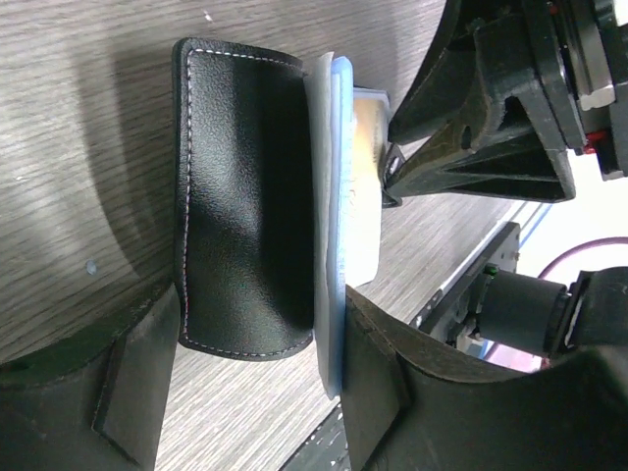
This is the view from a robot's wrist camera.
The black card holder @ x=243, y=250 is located 0.027 m from the end effector's fingertips.
